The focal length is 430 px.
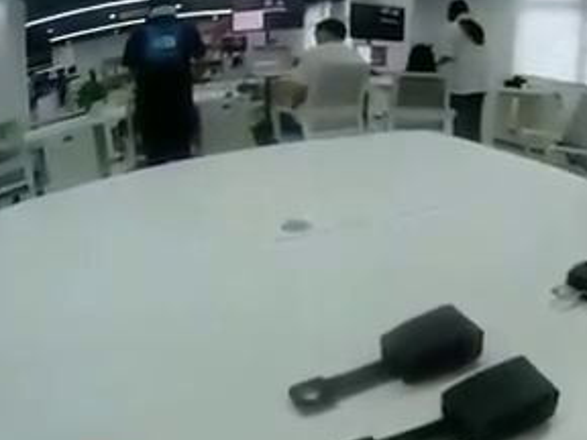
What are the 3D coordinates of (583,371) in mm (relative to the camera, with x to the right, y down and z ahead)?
(237, 124, 284)

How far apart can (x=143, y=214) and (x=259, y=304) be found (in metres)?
0.391

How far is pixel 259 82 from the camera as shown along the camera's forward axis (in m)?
3.955

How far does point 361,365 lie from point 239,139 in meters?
3.652

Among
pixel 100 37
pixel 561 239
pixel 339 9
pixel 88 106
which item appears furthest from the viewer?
pixel 339 9

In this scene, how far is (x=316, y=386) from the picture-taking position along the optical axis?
303 mm

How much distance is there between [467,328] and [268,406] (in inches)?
6.58

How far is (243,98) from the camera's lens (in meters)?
3.799

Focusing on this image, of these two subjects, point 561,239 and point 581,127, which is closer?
point 561,239

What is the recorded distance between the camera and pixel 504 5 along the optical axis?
4.916m

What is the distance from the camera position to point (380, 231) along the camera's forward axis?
58.9cm

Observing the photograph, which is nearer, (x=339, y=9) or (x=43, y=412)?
(x=43, y=412)

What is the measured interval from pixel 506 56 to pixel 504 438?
5937 mm

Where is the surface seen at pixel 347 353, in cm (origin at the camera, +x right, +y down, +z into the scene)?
(4.3, 11.2, 34.9)

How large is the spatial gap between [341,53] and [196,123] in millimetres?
1221

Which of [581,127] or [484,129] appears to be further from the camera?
[484,129]

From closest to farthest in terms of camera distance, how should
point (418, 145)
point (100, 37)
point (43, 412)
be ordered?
point (43, 412), point (418, 145), point (100, 37)

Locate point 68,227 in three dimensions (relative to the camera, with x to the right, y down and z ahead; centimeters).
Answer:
(-41.6, 0.0, 72.0)

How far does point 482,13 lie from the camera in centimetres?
524.7

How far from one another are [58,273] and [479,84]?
15.120ft

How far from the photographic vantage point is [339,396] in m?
0.300

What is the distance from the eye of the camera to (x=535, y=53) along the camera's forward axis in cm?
458.9

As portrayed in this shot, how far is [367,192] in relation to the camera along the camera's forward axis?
76.2 centimetres
